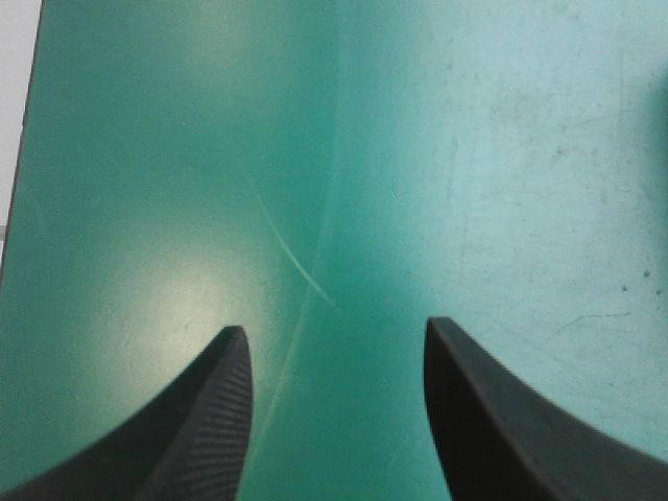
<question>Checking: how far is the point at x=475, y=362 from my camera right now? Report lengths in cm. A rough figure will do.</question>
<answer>Approximately 9 centimetres.</answer>
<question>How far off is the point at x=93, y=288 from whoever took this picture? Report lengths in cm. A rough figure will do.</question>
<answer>The point at x=93, y=288 sits about 32 centimetres away.</answer>
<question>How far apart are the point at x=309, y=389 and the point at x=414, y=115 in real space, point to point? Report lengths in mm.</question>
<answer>It's about 169 millimetres.</answer>
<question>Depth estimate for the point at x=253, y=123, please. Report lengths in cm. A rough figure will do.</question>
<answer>Somewhere near 31 centimetres.</answer>
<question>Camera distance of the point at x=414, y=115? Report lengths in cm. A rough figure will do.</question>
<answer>Close to 30 centimetres.</answer>
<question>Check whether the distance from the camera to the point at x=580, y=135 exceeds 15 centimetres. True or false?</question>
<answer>true</answer>
